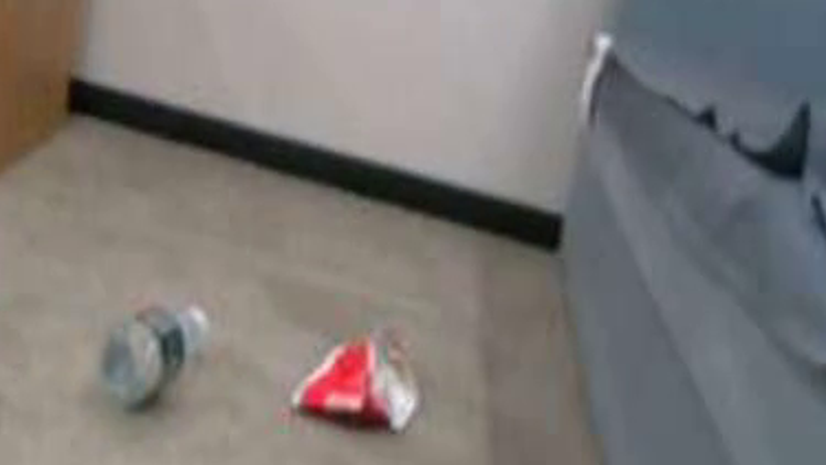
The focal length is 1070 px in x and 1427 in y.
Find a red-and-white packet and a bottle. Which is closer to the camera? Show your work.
Red-and-white packet: pixel (360, 386), depth ≈ 110.4 cm
Bottle: pixel (148, 347), depth ≈ 98.8 cm
Compare the depths: 98.8 < 110.4
Closer to the camera: bottle
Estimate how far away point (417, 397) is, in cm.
117.8
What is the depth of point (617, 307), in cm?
109.1
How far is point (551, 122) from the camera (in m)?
1.75
